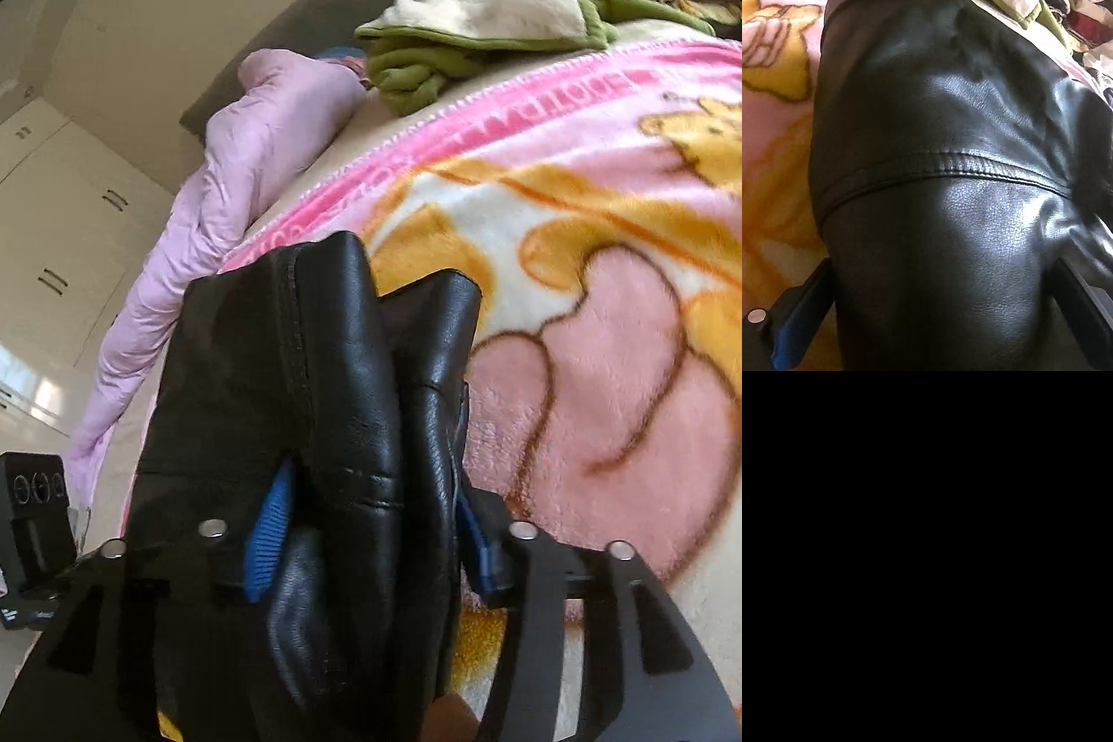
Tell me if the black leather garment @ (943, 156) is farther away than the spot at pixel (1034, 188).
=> No.
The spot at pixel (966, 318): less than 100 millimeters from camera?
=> Yes.
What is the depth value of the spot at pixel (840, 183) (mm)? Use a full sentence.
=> The distance between the camera and the spot at pixel (840, 183) comes out to 94 millimeters.
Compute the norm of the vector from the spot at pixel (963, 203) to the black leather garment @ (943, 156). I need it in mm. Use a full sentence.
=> The spot at pixel (963, 203) and the black leather garment @ (943, 156) are 17 millimeters apart.
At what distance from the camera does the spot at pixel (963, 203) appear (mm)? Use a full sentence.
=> In this image, the depth of the spot at pixel (963, 203) is roughly 89 millimeters.
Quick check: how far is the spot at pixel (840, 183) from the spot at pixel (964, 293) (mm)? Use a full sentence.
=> Taking depth into account, the spot at pixel (840, 183) and the spot at pixel (964, 293) are 58 millimeters apart.
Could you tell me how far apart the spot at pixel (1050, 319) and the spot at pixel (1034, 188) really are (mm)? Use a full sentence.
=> The straight-line distance between the spot at pixel (1050, 319) and the spot at pixel (1034, 188) is 57 millimeters.
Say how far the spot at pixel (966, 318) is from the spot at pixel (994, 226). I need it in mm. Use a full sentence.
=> The segment joining the spot at pixel (966, 318) and the spot at pixel (994, 226) has a length of 34 millimeters.
